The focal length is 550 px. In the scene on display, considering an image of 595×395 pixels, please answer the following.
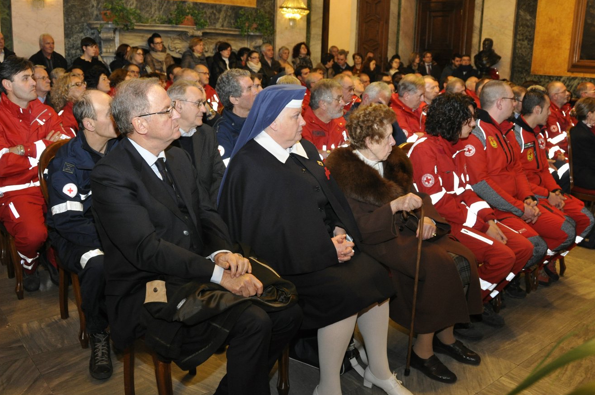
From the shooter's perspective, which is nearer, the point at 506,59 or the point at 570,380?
the point at 570,380

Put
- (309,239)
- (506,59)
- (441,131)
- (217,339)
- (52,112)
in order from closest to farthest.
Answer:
(217,339) < (309,239) < (441,131) < (52,112) < (506,59)

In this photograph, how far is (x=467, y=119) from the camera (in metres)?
3.50

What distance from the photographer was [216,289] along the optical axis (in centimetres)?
228

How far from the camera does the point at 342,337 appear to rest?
2.65 meters

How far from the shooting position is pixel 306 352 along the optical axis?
3138 millimetres

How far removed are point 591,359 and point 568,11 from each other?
38.6 feet

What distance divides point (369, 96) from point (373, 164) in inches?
88.1

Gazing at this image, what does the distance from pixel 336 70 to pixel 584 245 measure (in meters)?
7.64

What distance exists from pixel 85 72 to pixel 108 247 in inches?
259

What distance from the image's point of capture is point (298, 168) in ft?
9.08

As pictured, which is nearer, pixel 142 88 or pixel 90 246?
pixel 142 88

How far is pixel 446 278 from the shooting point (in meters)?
2.96

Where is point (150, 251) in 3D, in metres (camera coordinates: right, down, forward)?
(-0.59, 0.22, 2.25)

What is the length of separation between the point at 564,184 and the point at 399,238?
2.95 metres

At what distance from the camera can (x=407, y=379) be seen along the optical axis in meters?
3.02

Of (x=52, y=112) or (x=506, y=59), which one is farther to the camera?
(x=506, y=59)

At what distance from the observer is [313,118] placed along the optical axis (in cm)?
478

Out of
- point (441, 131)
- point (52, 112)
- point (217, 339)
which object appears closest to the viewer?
point (217, 339)

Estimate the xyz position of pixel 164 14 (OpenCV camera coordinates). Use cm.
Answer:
(-246, -339, 1023)

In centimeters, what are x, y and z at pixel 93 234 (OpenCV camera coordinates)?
(-109, 20, 299)

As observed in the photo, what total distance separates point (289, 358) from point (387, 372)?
643mm

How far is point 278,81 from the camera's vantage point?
5.42 metres
